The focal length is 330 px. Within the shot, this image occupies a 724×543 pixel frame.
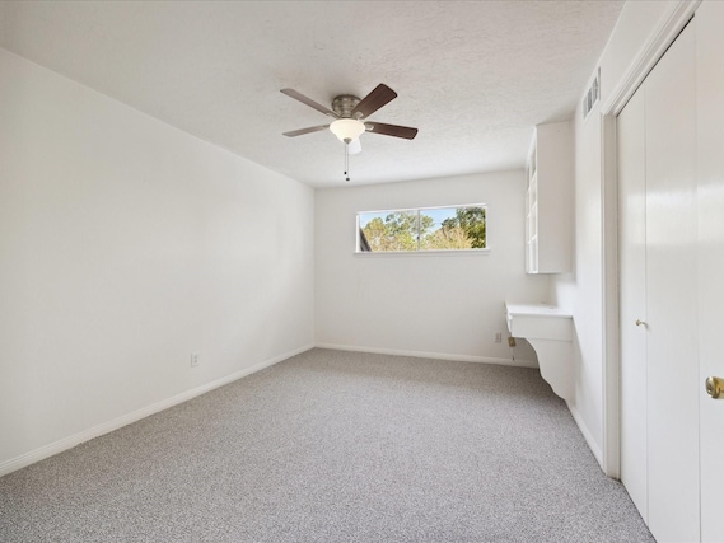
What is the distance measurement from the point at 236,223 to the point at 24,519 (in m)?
2.61

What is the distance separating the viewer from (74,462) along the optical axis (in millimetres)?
2046

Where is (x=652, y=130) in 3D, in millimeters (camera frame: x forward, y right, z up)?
(1339, 1223, 594)

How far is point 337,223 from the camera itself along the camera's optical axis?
15.9 feet

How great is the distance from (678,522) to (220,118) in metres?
3.52

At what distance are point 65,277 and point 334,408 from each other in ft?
6.82

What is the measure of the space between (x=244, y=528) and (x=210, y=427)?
113 centimetres

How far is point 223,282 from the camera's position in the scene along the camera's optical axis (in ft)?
11.3

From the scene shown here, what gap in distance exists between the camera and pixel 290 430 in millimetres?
2393

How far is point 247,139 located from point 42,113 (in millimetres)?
1391

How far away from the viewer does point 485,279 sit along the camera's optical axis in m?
4.10

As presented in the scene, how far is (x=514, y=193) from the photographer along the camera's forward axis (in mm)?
3988

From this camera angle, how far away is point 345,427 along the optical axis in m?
2.42

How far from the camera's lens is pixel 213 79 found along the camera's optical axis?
2.18 meters

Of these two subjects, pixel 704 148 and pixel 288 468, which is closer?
pixel 704 148

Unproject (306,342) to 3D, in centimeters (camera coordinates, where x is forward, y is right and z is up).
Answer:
(481, -79, -103)

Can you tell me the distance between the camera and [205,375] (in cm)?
323

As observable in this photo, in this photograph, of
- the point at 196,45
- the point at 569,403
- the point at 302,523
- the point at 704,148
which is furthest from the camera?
the point at 569,403

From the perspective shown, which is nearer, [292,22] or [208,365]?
[292,22]

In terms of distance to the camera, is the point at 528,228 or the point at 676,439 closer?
the point at 676,439

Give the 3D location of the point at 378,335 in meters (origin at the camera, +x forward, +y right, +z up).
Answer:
(4.61, 0.25, -0.89)

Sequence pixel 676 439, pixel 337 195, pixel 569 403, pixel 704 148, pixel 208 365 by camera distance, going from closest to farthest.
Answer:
1. pixel 704 148
2. pixel 676 439
3. pixel 569 403
4. pixel 208 365
5. pixel 337 195

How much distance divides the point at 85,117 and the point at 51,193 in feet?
1.94
